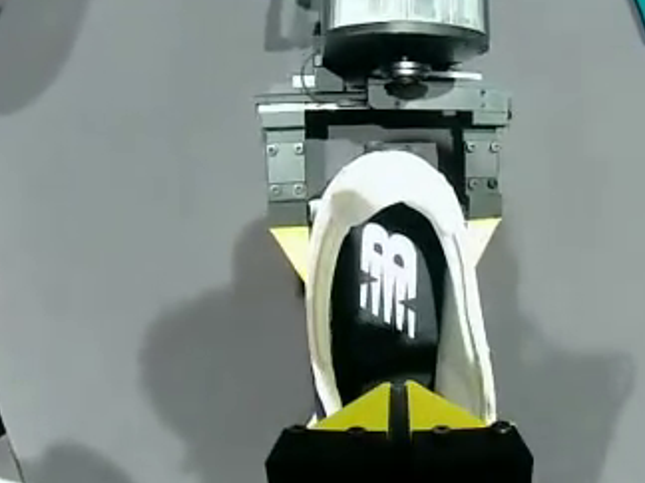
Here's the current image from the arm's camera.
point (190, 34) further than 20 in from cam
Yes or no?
No
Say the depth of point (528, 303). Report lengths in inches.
Roughly 10.1 in from the viewpoint.
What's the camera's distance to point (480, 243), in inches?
Depth: 8.8 in.
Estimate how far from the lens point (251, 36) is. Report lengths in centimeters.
26.9 cm.
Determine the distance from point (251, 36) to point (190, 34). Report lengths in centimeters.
I get 4.8 cm.
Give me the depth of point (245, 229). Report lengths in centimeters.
Roughly 26.8 cm from the viewpoint.
